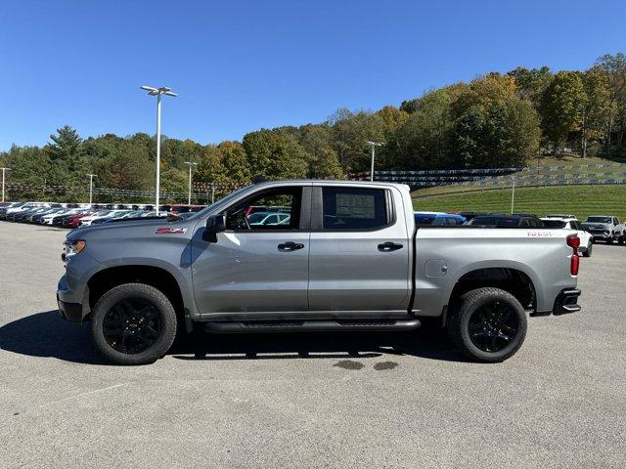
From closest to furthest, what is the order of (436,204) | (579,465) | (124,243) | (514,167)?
(579,465), (124,243), (436,204), (514,167)

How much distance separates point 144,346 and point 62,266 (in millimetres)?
8708

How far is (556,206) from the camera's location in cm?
4697

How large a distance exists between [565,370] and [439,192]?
64790 mm

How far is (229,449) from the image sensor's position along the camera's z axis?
3.20 metres

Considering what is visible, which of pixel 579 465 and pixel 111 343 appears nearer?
pixel 579 465

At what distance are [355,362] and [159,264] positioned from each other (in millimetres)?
2250

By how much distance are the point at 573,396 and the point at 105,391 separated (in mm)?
4122

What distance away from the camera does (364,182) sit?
16.8ft

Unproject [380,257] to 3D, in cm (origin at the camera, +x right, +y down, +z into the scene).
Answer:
(69, 23, 482)

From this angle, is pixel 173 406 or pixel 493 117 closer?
pixel 173 406

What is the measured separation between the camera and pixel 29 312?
6.97m

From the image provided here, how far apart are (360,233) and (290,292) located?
0.93 m

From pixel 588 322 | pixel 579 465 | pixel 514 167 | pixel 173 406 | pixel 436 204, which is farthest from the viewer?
pixel 514 167

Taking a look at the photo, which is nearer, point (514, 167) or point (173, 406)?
point (173, 406)

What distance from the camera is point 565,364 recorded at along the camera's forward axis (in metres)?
5.04

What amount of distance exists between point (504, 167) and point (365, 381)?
260 feet

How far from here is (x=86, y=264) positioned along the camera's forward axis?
467 centimetres

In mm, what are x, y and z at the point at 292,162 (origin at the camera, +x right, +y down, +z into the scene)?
(-3242, -11622, 76812)

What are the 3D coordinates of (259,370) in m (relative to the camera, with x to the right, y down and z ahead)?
(-0.53, 1.35, 4.71)

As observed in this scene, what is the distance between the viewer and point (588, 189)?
53.8m

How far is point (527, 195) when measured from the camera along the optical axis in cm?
5412

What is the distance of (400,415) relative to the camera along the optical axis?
148 inches
